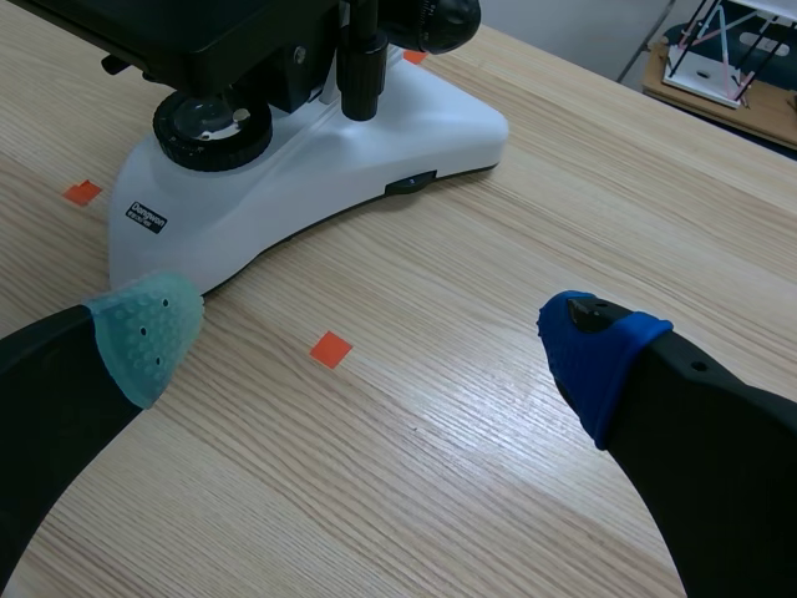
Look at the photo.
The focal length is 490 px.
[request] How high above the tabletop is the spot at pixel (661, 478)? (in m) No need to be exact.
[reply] 0.20
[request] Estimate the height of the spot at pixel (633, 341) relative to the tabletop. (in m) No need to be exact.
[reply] 0.21
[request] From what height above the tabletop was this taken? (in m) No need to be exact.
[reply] 0.29
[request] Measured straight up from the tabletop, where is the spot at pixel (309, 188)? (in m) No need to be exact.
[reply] 0.05
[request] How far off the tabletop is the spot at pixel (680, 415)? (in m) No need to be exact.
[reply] 0.21
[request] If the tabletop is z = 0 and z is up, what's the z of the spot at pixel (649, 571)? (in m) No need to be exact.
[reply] 0.00
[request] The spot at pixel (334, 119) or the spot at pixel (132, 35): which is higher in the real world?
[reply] spot at pixel (132, 35)
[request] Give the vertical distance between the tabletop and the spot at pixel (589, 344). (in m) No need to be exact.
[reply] 0.20
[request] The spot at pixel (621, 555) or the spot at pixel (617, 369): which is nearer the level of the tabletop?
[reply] spot at pixel (621, 555)
